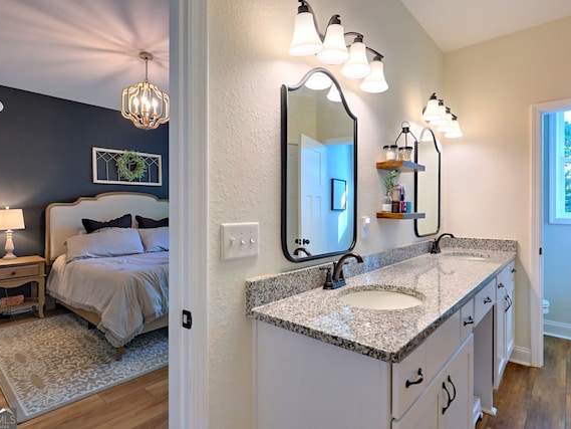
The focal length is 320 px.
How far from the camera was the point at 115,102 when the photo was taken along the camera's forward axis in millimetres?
4023

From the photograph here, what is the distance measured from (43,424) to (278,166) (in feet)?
6.30

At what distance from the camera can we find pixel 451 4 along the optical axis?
7.14 ft

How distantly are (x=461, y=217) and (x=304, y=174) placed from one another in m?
2.06

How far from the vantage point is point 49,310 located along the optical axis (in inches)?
142

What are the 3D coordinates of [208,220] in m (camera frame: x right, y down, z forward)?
(-0.24, 0.02, 0.98)

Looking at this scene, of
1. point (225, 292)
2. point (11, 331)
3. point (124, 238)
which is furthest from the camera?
point (124, 238)

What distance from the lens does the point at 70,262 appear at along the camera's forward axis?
127 inches

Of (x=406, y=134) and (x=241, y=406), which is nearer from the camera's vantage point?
(x=241, y=406)

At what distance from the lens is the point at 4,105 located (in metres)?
3.40

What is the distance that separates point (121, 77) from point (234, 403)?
132 inches

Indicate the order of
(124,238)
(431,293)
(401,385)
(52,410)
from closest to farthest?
1. (401,385)
2. (431,293)
3. (52,410)
4. (124,238)

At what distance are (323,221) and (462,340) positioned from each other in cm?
72

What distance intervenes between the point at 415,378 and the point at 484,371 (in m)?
1.33

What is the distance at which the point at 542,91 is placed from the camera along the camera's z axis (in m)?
2.47

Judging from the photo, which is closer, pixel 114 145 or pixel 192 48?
pixel 192 48

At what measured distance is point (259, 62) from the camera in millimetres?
1150

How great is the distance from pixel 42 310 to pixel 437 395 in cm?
393

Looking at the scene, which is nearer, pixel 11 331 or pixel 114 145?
pixel 11 331

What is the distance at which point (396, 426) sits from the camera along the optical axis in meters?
0.82

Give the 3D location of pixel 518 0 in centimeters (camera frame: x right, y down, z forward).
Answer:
(152, -140, 216)

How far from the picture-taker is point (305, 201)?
1381 mm

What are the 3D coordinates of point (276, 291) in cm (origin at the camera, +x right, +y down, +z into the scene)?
(-3, 28, 118)
